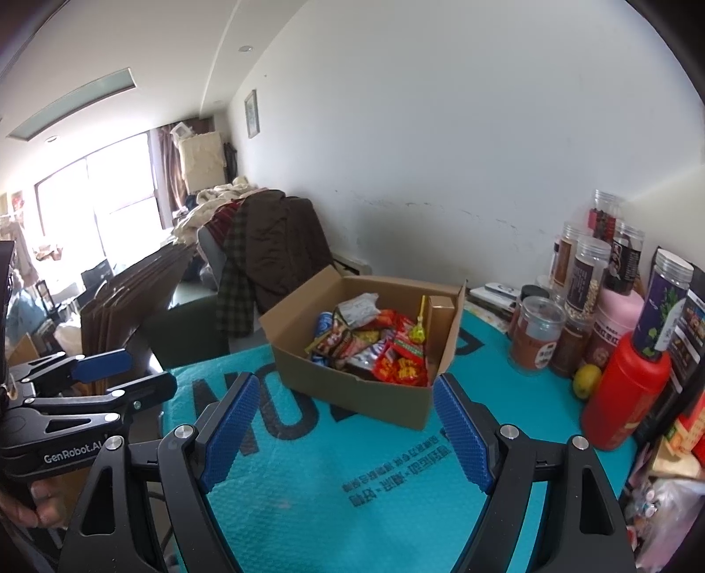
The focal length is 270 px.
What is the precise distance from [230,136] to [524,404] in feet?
10.876

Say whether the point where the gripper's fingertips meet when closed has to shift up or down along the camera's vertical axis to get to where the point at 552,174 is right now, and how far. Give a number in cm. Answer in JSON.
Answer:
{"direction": "up", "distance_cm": 29.0}

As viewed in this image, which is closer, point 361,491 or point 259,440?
point 361,491

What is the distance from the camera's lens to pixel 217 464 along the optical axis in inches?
2.82

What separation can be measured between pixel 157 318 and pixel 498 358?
1162 mm

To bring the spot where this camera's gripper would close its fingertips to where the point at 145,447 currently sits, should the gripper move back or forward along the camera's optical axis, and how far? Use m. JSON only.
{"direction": "back", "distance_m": 0.064}

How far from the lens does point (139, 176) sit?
2.443 metres

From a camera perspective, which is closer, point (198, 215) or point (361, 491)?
point (361, 491)

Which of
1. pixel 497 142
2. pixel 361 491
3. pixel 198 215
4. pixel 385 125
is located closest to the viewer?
pixel 361 491

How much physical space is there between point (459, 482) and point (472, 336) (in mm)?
301

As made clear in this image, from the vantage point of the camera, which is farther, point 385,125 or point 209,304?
point 209,304

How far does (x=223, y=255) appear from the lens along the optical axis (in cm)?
84.7

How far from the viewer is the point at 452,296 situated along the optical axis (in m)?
0.460

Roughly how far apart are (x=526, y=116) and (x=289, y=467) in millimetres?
739

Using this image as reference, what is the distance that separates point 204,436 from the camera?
0.244 feet

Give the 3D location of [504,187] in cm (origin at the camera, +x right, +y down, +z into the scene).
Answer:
(35.0, -25.5, 49.4)

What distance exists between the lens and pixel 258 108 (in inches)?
60.11

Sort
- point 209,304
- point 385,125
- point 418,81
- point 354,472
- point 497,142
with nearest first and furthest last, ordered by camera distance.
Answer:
point 354,472
point 497,142
point 418,81
point 385,125
point 209,304

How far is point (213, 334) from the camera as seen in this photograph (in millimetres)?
1058

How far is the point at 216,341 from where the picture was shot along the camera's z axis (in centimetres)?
107.1

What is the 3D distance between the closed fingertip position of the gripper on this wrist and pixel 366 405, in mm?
232

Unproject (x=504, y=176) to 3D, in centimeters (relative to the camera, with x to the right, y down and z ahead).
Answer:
(34.8, -27.7, 48.2)

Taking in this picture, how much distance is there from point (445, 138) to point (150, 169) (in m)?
3.587

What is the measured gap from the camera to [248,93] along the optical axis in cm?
161.2

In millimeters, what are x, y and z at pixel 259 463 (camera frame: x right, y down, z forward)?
(-113, 208, 291)

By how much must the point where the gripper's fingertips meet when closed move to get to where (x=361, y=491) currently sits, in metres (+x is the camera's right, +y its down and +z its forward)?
(0.015, 0.180, 0.126)

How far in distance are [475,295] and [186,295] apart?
1571 millimetres
